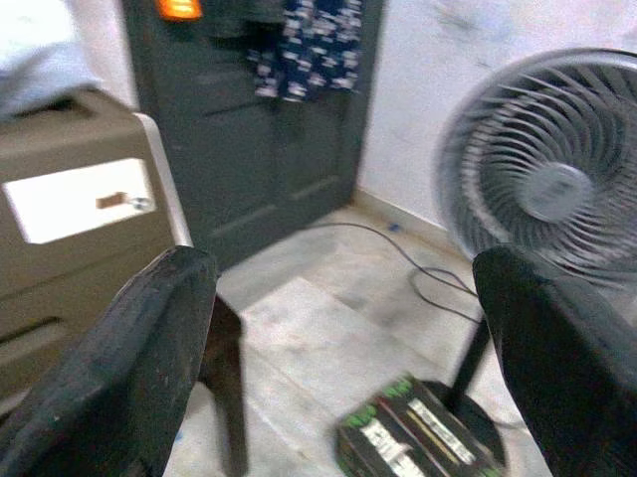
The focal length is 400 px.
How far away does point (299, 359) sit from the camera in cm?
100.0

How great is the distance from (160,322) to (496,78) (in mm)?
437

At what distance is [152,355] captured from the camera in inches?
2.52

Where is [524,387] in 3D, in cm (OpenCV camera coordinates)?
(4.1, 2.9, 7.9)

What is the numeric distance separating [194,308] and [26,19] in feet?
1.390

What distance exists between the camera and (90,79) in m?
0.418

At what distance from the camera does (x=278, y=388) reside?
3.073ft

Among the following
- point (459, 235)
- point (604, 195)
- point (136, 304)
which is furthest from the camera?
point (459, 235)

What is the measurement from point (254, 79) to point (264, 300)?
0.590 metres

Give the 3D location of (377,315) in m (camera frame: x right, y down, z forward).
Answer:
(0.168, 0.218, 1.125)

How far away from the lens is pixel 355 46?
107.7 centimetres

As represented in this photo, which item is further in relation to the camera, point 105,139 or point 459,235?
point 459,235

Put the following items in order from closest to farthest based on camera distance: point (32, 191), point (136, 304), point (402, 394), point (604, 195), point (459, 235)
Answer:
1. point (136, 304)
2. point (32, 191)
3. point (604, 195)
4. point (459, 235)
5. point (402, 394)

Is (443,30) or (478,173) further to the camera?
(443,30)

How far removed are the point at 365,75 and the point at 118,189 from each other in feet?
3.619

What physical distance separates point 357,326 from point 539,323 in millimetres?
1043

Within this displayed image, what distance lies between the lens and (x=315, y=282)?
121.6 cm

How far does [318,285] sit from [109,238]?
34.73 inches

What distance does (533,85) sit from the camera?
0.393 metres

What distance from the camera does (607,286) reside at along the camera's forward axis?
0.420 metres

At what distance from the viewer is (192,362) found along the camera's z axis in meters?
0.084

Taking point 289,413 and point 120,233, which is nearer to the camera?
point 120,233

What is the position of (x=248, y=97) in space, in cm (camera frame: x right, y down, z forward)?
(-17.1, -34.6, 100.2)
